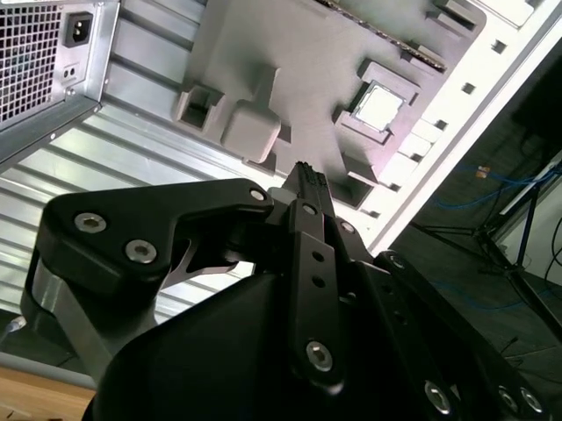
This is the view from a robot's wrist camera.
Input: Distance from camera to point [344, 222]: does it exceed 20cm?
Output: no
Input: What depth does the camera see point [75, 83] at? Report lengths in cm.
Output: 30cm
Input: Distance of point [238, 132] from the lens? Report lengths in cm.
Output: 20cm
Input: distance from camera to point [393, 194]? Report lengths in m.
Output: 0.39m
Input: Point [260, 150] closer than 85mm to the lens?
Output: no
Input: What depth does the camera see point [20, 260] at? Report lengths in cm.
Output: 45cm
